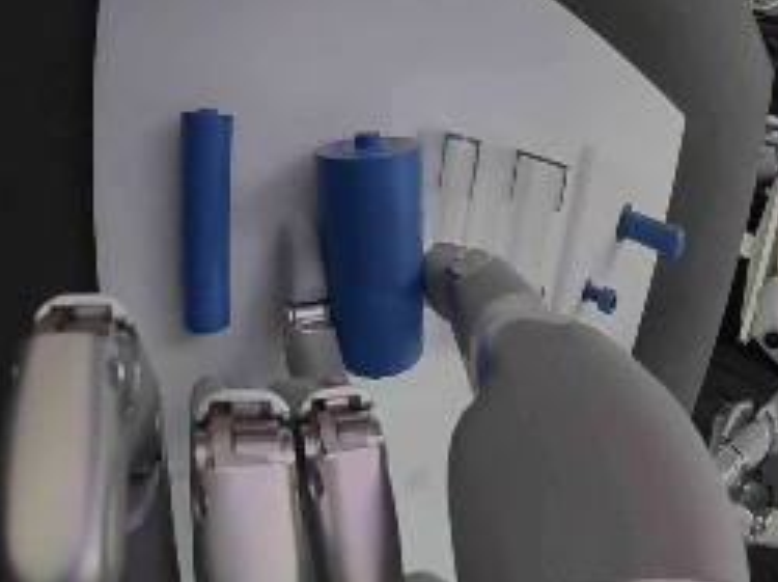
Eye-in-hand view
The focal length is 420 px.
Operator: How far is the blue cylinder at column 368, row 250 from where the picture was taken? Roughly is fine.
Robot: In camera coordinates, the blue cylinder at column 368, row 250 has a depth of 12 cm.
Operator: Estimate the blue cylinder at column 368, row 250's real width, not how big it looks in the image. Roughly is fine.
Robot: The real-world width of the blue cylinder at column 368, row 250 is close to 3 cm.
